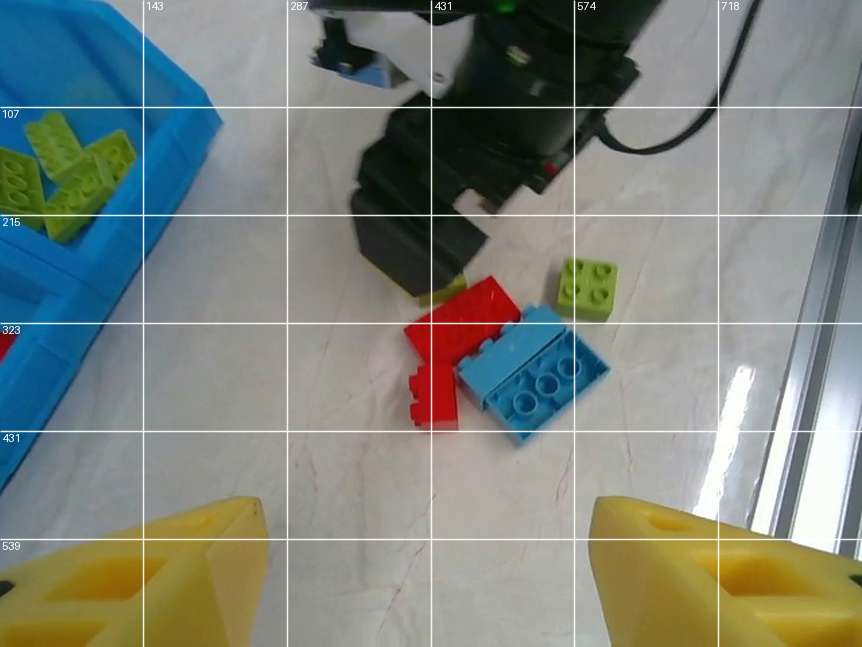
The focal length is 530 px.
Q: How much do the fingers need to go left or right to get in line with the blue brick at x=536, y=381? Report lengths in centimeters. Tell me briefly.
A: Around 6.2 cm right.
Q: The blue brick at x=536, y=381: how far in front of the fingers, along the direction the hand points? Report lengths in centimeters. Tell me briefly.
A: About 17.8 cm, forward only.
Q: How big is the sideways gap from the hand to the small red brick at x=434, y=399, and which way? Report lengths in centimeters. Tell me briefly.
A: Approximately 0.6 cm right.
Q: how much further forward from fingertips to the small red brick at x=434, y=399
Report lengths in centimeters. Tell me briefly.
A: 16.8 cm in the pointing direction.
